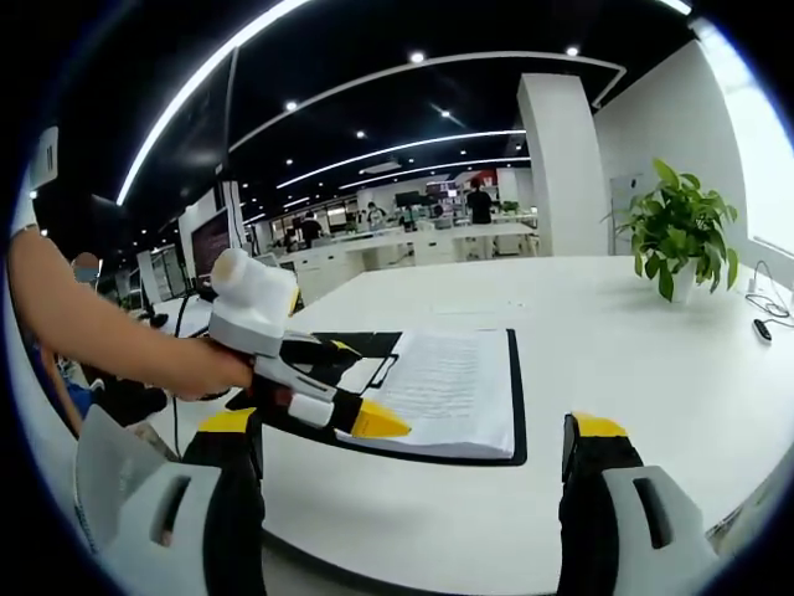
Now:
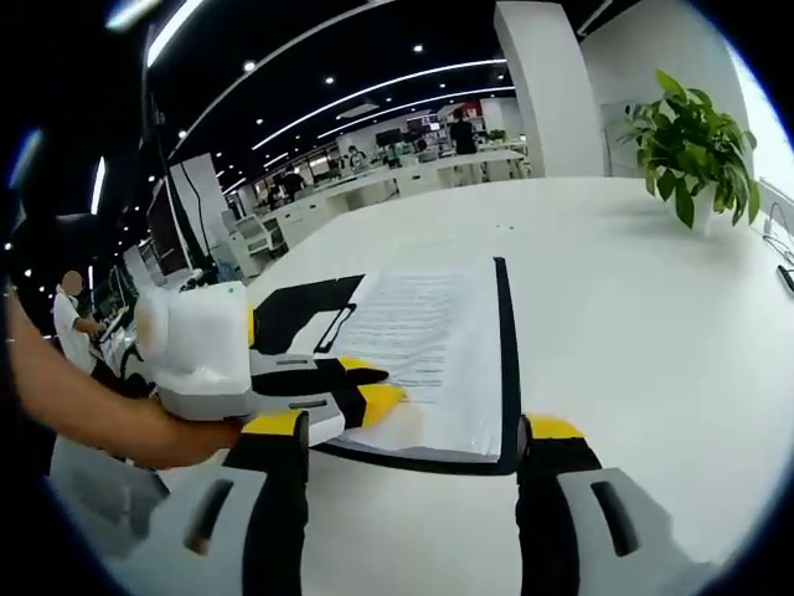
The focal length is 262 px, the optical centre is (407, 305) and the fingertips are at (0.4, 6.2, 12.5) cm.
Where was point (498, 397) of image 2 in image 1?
[510, 421]
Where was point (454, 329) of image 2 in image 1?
[478, 378]
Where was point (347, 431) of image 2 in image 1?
[395, 437]
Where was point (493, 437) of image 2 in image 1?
[508, 442]
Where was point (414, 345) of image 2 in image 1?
[449, 387]
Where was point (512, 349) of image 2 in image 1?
[519, 394]
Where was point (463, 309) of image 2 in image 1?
[483, 365]
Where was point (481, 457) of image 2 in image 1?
[501, 453]
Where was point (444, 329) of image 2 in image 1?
[470, 378]
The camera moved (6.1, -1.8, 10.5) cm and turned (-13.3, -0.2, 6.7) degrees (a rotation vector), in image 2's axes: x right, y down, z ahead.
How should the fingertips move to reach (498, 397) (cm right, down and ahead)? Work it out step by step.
In image 1: (510, 421)
Lens distortion: too large to triangulate
Estimated depth ≈ 18.3 cm
Right of the camera ≈ 6.9 cm
Down from the camera ≈ 7.1 cm
From the fingertips = (right, down, depth) - fingertips = (6.9, 7.1, 18.3) - (0.4, 6.2, 12.5) = (6.5, 0.9, 5.8) cm
Is that point where the fingertips would close? no
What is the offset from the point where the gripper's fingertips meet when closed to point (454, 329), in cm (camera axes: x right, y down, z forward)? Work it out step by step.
In image 1: (478, 378)
Lens distortion: too large to triangulate
Estimated depth ≈ 26.3 cm
Right of the camera = (x - centre x) · depth / focal length = (454 - 407) · 26.3 / 262 = 4.7 cm
Down from the camera = (y - centre y) · depth / focal length = (329 - 305) · 26.3 / 262 = 2.4 cm
From the fingertips = (right, down, depth) - fingertips = (4.7, 2.4, 26.3) - (0.4, 6.2, 12.5) = (4.3, -3.8, 13.8) cm
Is that point where the fingertips would close? no
